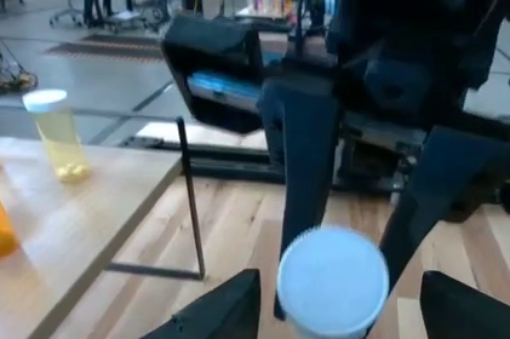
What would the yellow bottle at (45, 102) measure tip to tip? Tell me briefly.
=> The maximum extent of the yellow bottle at (45, 102) is roughly 6.6 centimeters.
